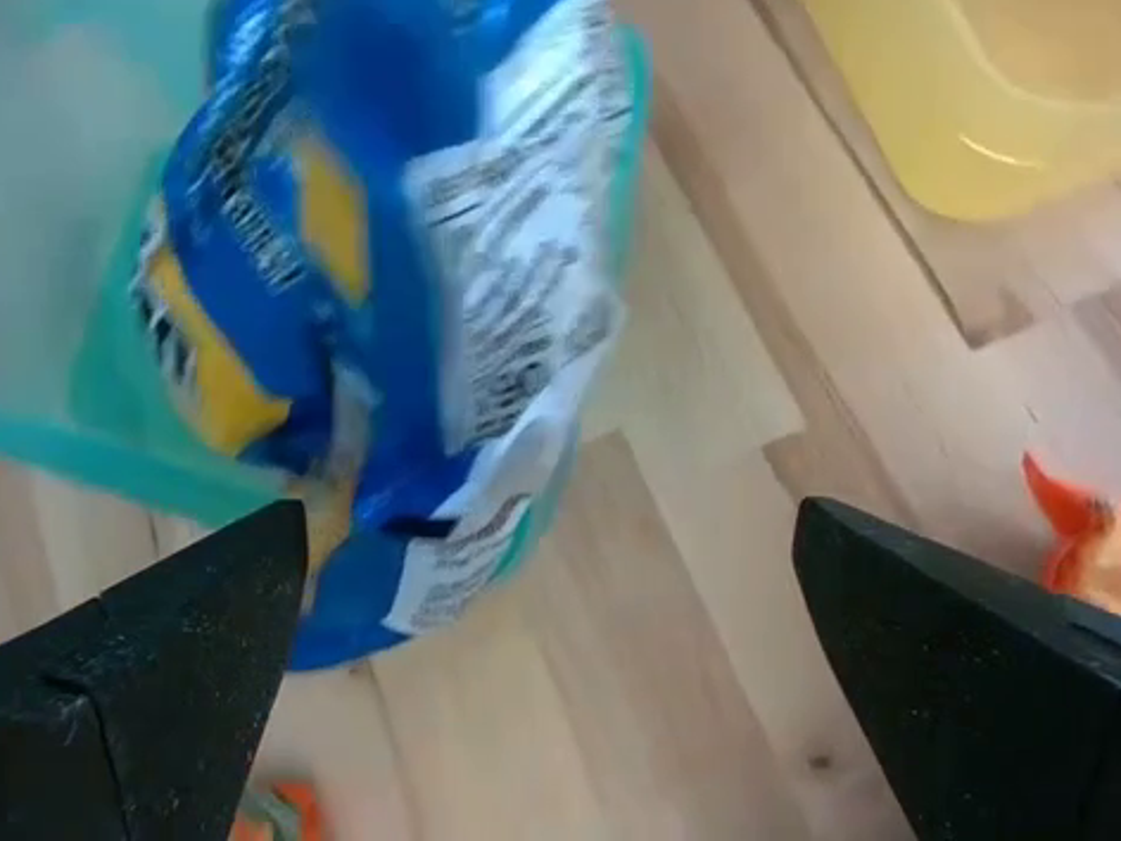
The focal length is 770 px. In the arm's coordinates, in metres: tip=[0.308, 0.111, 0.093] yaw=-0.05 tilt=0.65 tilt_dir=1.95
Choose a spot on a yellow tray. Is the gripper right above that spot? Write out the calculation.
Yellow tray: at (1001, 131)
Going straight down, the gripper lands at: (647, 564)
Offset right in the picture ≈ 0.077 m
Offset up in the picture ≈ 0.081 m
Picture right, in the arm's axes = (cos(yaw), sin(yaw)) = (cos(-0.05), sin(-0.05)) = (0.999, -0.050)
Picture up, in the arm's axes = (-sin(yaw), cos(yaw)) = (0.050, 0.999)
Move = offset right · picture right + offset up · picture up = 0.077 · (0.999, -0.050) + 0.081 · (0.050, 0.999) = (0.081, 0.077) m
Target = tip + move = (0.308, 0.111) + (0.081, 0.077) = (0.389, 0.188) m
Length of the move = √(0.081² + 0.077²) = 0.112 m
Lined up (within 0.02 m)? 0.112 ≥ 0.02, so no
